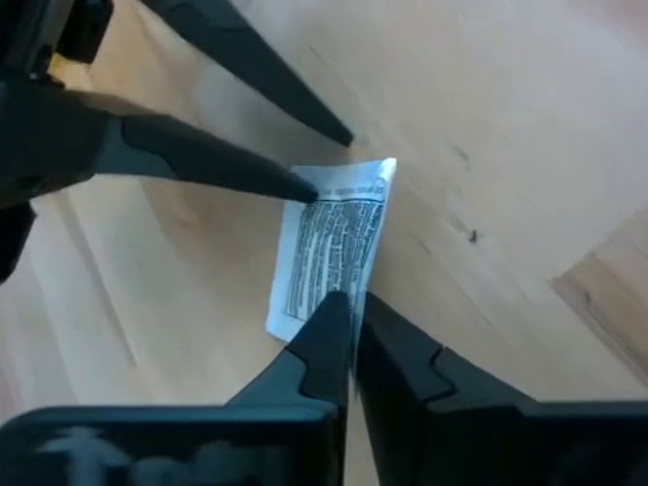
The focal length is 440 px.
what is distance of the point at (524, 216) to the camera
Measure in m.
roughly 0.095 metres
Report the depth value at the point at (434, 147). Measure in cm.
roughly 10.7 centimetres
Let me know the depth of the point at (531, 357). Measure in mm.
roughly 92 millimetres
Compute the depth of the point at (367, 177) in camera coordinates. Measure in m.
roughly 0.109 metres
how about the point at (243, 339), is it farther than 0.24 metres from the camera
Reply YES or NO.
NO
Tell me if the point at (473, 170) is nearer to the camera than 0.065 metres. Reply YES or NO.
NO
